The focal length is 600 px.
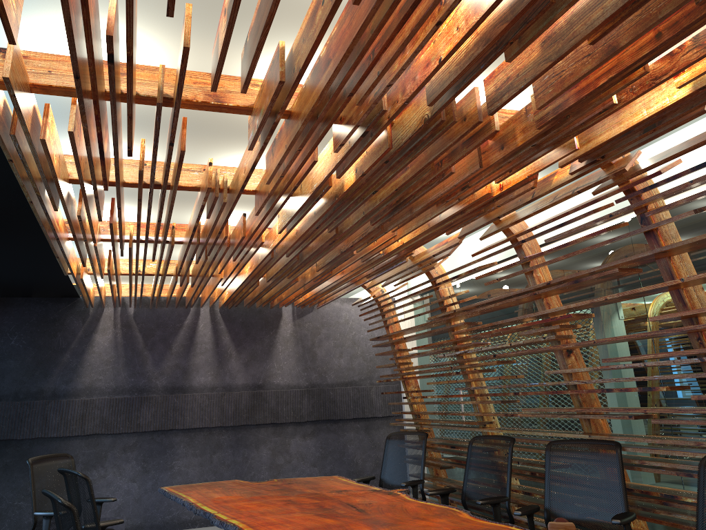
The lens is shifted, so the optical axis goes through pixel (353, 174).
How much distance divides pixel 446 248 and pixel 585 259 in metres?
1.55

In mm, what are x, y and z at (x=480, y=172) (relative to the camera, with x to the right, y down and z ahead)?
(829, -9, 3917)

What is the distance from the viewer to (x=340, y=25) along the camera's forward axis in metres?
2.55

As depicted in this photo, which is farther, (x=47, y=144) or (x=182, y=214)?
(x=182, y=214)

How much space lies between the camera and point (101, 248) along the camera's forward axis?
573cm

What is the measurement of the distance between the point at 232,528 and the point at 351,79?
318cm

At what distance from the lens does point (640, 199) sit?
397 centimetres

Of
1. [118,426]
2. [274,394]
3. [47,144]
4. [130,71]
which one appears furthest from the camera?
[274,394]

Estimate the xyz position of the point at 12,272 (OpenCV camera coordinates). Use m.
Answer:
(-3.71, 1.07, 6.58)

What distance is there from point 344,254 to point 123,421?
4412 mm

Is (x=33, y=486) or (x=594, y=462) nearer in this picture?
(x=594, y=462)

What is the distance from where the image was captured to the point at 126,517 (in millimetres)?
7732

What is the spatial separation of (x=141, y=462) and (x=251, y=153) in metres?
6.25

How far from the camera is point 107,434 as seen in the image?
7.97 m

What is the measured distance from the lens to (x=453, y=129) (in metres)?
3.42

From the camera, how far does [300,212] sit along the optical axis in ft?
15.3

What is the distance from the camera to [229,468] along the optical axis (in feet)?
27.3

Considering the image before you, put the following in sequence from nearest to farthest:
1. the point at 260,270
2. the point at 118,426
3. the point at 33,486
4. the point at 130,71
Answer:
the point at 130,71 → the point at 33,486 → the point at 260,270 → the point at 118,426

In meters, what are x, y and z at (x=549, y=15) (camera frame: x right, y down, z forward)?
(0.75, -0.61, 2.32)

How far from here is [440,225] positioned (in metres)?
5.12

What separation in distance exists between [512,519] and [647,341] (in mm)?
1915

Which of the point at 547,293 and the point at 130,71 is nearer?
the point at 130,71

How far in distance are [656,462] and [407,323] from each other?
5914 millimetres
